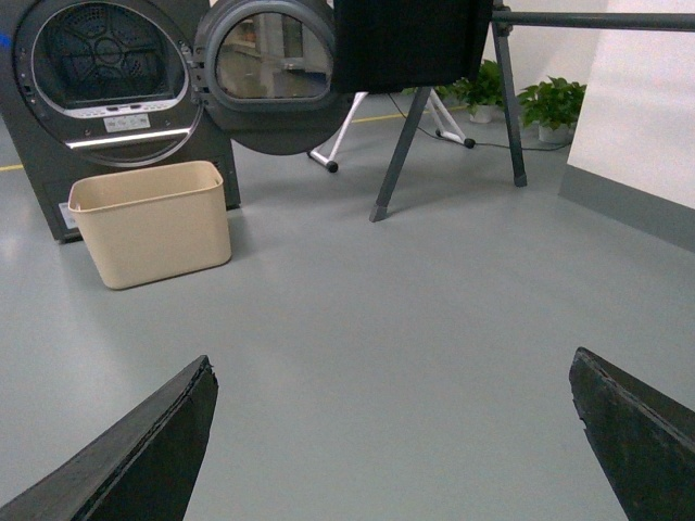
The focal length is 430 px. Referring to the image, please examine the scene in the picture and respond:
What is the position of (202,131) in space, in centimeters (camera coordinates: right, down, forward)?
(-44.5, -41.1, 132.0)

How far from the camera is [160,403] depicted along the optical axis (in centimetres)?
8.1

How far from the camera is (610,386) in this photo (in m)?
0.085

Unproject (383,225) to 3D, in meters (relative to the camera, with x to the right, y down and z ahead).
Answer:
(0.118, -0.134, 1.428)

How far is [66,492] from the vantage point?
0.063 metres

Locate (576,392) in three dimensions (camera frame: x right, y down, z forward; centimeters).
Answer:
(5.2, 2.9, 9.7)

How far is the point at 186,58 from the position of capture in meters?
1.204

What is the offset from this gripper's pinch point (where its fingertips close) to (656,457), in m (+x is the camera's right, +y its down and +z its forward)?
(0.046, 0.011, -0.025)

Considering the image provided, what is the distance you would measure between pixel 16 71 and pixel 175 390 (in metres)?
1.381

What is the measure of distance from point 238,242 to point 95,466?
4.330ft

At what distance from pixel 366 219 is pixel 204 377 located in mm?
1384

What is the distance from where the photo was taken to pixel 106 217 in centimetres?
101.1

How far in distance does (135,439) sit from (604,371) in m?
0.091

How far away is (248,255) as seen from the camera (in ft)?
4.194

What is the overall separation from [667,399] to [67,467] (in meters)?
0.101

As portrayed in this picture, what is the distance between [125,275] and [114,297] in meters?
0.069

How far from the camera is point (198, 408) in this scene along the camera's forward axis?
0.292 feet

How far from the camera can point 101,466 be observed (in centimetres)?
6.7

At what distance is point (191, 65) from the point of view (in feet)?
3.987
